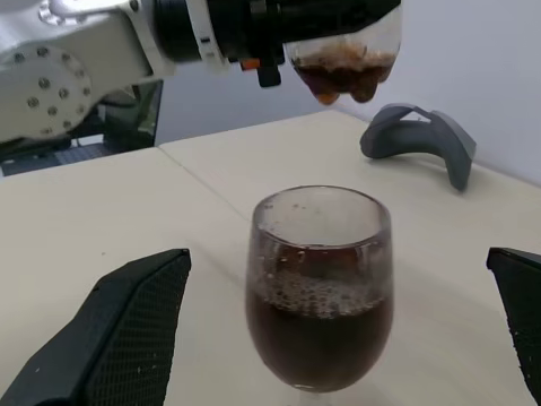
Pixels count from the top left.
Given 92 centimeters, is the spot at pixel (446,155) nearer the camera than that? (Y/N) Y.
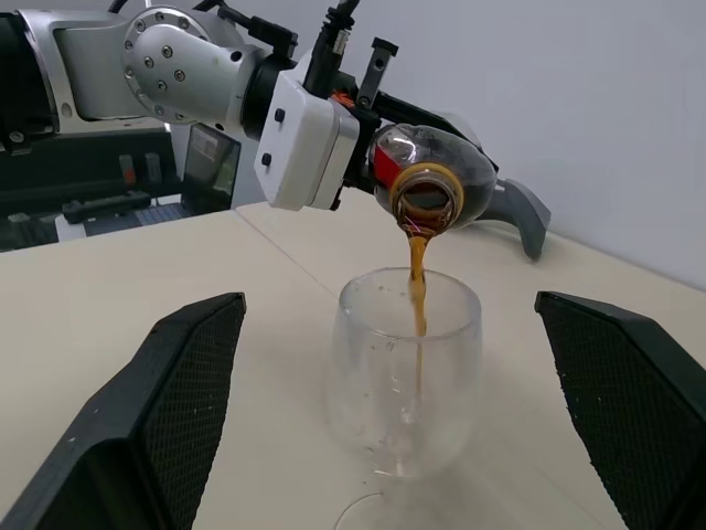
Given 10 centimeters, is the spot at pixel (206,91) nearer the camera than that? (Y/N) N.
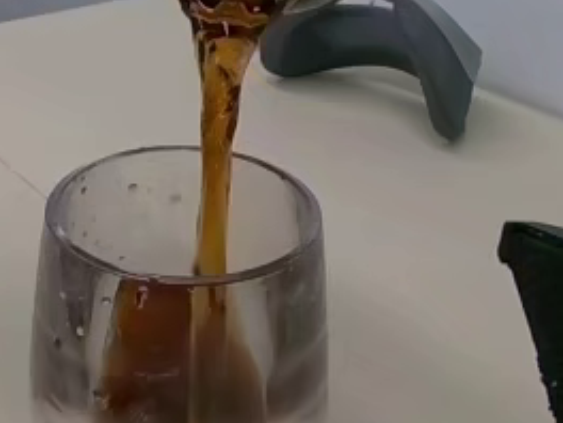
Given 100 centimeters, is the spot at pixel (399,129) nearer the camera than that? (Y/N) Y.
